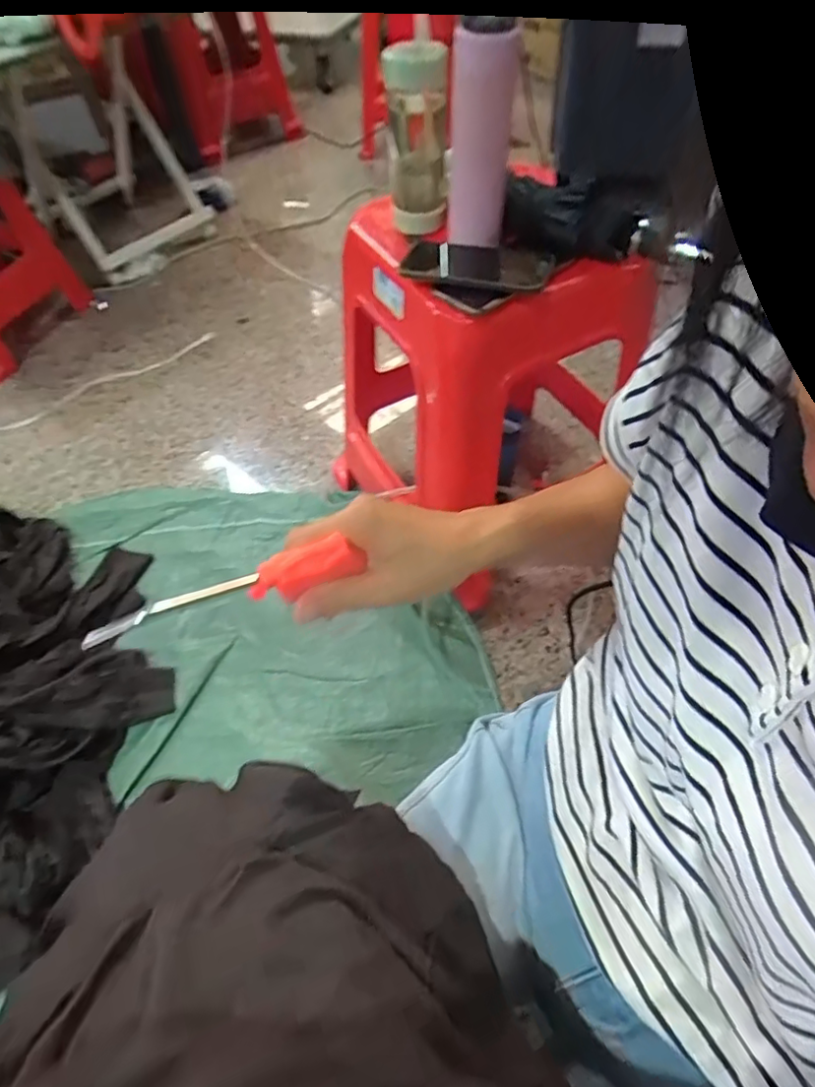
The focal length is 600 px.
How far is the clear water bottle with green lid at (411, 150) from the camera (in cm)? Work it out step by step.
Endpoints: (415, 40), (415, 237)
Actual span ~ 21.7 cm
Span in pixels = 237 - 40 = 197 px
Depth = focal length * actual span / span in pixels = 600 * 21.7 / 197 = 66.1 cm
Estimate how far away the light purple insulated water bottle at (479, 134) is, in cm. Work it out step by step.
Endpoints: (487, 31), (480, 247)
Actual span ~ 22.4 cm
Span in pixels = sqrt((487 - 480)**2 + (247 - 31)**2) = 216 px
Depth = focal length * actual span / span in pixels = 600 * 22.4 / 216 = 62.2 cm
